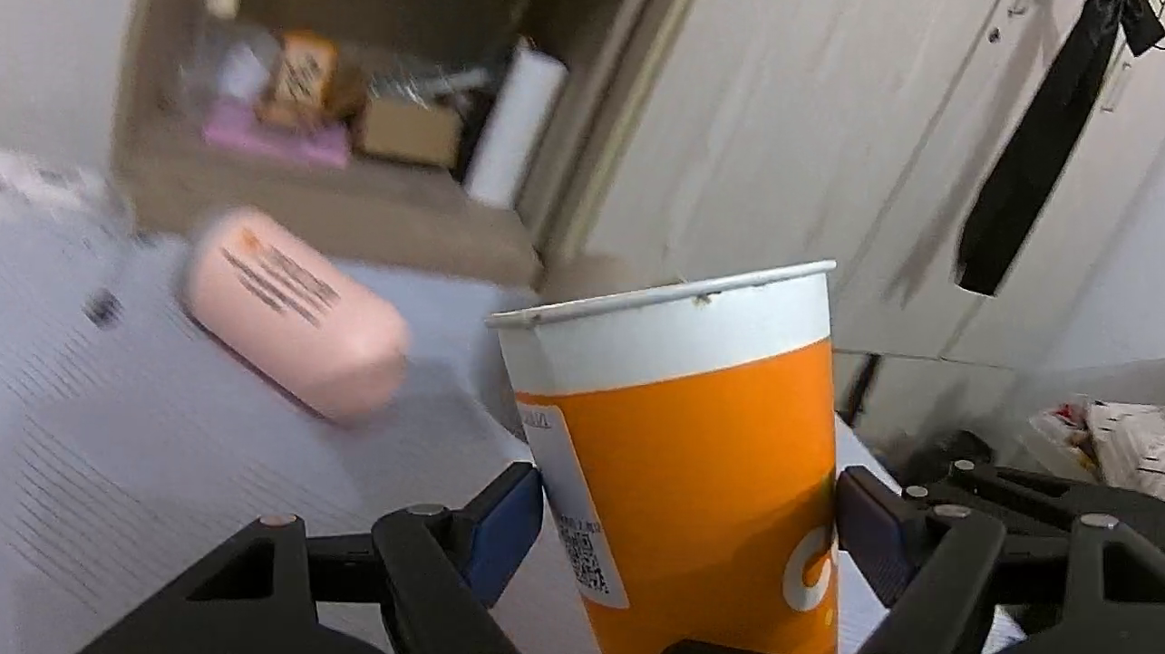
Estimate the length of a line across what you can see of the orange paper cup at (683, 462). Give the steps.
Real size ~ 6.0 cm
Edge pixels: (537, 463), (834, 461)
Size in pixels = sqrt((834 - 537)**2 + (463 - 461)**2) = 297 px
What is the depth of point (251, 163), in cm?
59.2
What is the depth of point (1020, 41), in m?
0.775
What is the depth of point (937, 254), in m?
0.966
